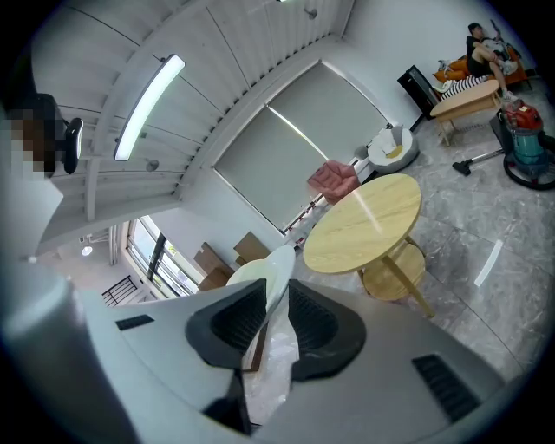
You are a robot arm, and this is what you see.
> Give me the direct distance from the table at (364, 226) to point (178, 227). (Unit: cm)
364 cm
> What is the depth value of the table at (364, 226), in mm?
403 mm
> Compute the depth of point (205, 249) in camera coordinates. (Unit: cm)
253 cm
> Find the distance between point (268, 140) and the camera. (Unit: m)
2.28 m
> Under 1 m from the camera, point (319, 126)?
no
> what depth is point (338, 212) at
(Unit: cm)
67 cm
